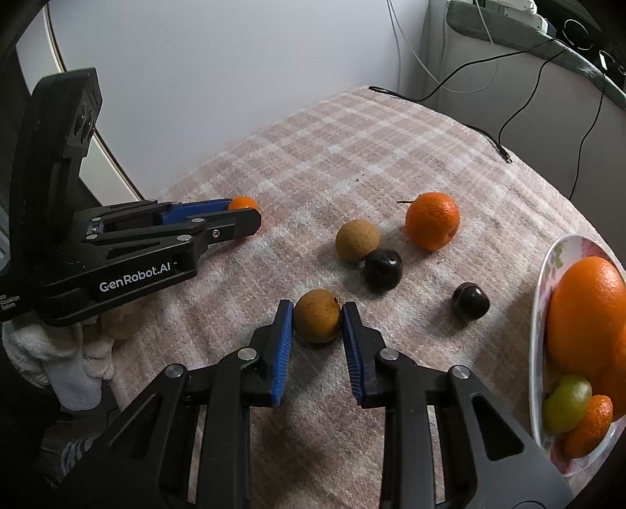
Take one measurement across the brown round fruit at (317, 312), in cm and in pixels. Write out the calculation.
Real size ≈ 2.9 cm
Edges: (317, 288), (317, 346)
Size in pixels = 346 - 288 = 58 px
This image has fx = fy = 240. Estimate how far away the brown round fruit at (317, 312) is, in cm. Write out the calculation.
Distance = focal length * real size / size in pixels = 240 * 2.9 / 58 = 12.0 cm
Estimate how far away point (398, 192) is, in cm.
18.0
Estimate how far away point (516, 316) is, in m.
0.113
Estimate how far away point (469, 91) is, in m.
0.358
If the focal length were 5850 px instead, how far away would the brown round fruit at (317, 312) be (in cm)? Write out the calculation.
Distance = focal length * real size / size in pixels = 5850 * 2.9 / 58 = 292.5 cm
